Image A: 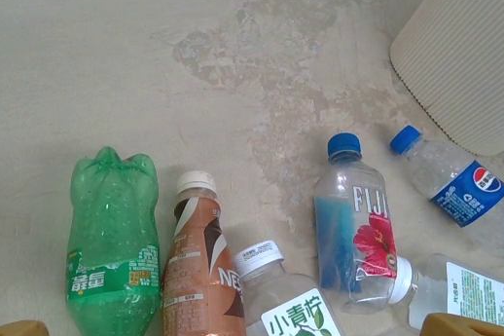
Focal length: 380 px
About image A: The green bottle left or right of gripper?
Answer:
Left.
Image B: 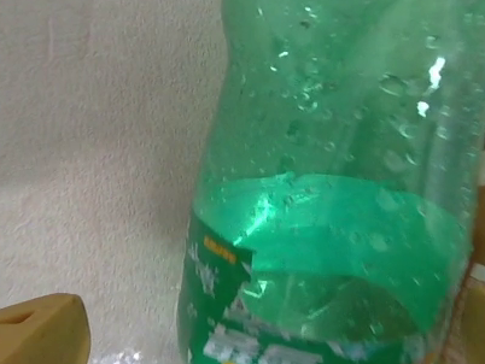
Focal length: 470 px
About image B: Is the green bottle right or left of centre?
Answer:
Right.
